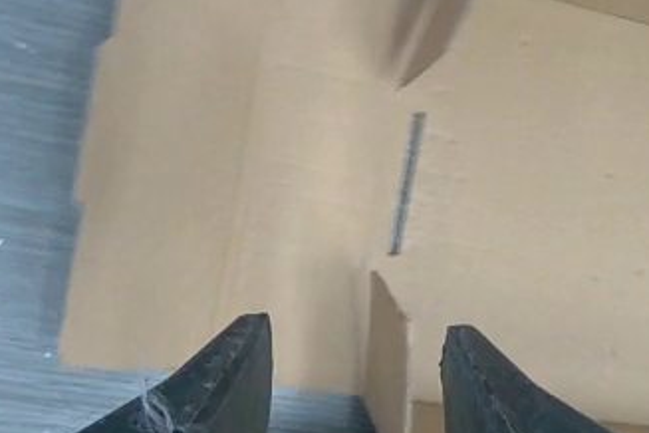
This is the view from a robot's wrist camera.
**Question:** What is the Euclidean distance from the gripper fingertips to the box at 644,161?
**Answer:** 24.0cm

